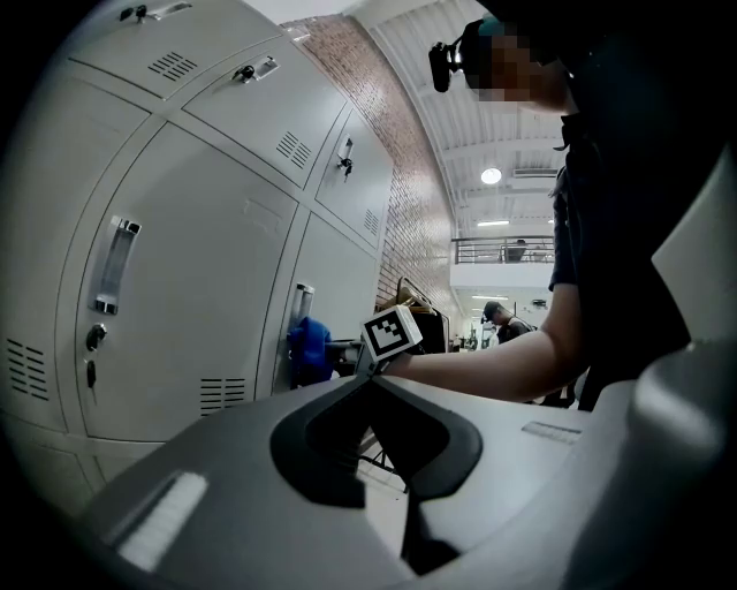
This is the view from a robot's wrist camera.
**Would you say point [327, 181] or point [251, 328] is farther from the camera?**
point [327, 181]

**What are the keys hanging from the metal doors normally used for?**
They are used to lock and unlock the doors.

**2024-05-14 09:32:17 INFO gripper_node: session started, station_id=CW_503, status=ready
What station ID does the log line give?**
CW_503

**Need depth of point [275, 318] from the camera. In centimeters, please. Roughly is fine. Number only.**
27

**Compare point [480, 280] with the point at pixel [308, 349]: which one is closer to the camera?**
point at pixel [308, 349]

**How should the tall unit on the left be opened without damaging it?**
Unlock it first, then pull the handle gently.

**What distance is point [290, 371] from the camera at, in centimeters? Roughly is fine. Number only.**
29

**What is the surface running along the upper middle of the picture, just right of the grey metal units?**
It is a brick wall.

